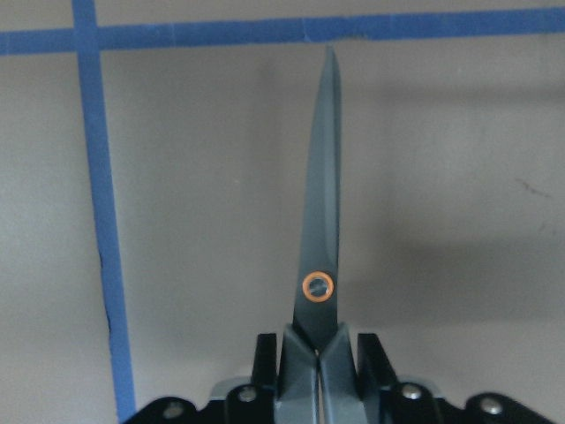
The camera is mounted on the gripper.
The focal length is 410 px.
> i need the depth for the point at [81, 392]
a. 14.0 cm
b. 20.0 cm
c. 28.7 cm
b
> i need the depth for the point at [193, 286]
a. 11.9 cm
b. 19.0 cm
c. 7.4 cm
b
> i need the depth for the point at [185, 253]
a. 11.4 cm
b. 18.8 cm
b
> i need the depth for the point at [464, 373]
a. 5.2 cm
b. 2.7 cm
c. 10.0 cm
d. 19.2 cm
d
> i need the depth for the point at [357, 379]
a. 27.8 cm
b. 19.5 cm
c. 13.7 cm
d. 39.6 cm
c
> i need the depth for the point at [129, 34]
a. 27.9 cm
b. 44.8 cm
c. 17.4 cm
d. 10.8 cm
c
